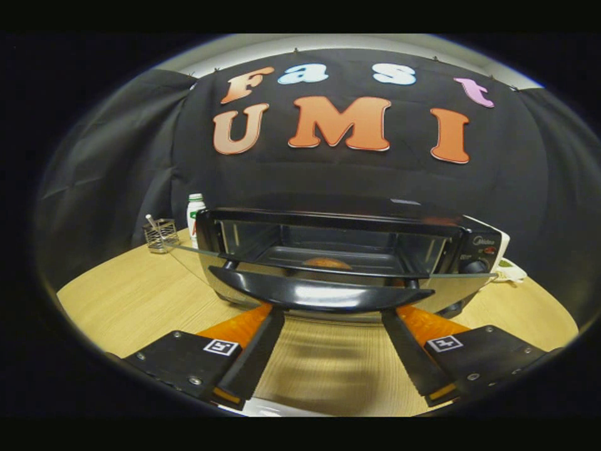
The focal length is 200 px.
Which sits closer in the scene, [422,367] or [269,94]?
[422,367]

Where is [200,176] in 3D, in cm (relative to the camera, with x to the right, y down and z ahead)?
(-52.9, -28.3, 92.1)

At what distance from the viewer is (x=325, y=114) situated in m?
0.654

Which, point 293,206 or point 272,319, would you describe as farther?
point 293,206

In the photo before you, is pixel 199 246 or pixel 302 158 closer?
pixel 199 246

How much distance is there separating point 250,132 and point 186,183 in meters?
0.485

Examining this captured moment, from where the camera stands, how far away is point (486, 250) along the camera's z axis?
0.160m

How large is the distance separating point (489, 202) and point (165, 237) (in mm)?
1228

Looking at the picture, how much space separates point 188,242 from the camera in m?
0.622

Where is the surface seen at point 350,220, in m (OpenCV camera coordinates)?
(0.053, -0.006, 0.213)

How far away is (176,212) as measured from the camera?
1.016 meters

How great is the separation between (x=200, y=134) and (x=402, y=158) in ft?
3.146

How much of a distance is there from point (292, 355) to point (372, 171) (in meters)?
0.687

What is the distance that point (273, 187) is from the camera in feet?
2.680

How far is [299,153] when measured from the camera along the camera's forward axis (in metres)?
0.739

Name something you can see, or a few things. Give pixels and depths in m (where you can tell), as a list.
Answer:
- toaster oven [457,241]: 0.170 m
- tray [282,257]
- wooden table [113,300]
- small white bottle [192,210]: 0.531 m
- door handle [320,294]
- little wire holder [160,233]

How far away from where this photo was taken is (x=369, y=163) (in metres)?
0.671

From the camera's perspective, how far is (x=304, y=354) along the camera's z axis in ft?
0.704
